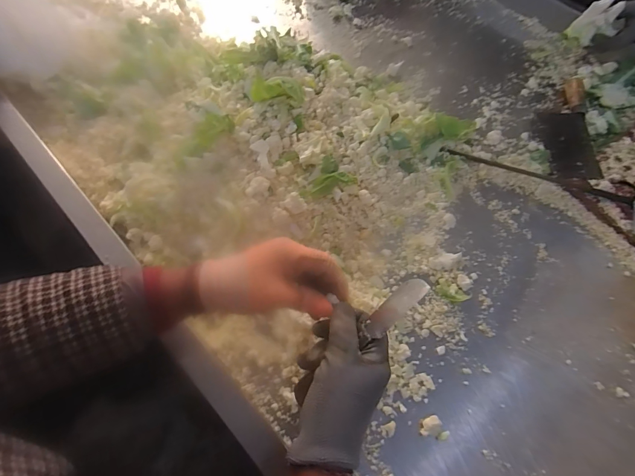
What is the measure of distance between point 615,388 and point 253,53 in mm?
765

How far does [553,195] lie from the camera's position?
24.88 inches

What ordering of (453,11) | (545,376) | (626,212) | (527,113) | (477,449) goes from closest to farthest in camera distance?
(477,449)
(545,376)
(626,212)
(527,113)
(453,11)

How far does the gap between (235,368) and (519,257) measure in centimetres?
48.1

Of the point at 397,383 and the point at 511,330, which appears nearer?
the point at 397,383

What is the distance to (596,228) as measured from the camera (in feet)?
1.989

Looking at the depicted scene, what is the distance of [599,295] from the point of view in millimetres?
556

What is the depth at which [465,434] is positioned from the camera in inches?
17.91

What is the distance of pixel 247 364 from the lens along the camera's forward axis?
0.455 metres

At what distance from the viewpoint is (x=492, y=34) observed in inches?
33.77

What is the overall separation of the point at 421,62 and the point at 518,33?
275 mm

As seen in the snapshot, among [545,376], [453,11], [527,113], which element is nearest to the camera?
[545,376]

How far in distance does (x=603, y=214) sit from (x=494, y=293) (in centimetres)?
26.5

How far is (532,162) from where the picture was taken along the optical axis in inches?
26.35

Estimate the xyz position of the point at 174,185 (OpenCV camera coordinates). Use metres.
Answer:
(-0.212, -0.078, 0.509)

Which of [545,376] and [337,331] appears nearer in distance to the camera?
[337,331]

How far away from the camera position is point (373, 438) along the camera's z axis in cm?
44.0

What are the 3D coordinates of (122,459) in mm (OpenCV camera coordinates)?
(-427, 485, 756)

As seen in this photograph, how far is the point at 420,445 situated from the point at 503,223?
385mm

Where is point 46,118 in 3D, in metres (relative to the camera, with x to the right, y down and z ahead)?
(-0.473, -0.208, 0.602)

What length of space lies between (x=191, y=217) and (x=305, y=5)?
2.227 ft

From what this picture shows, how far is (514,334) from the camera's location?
1.700 ft
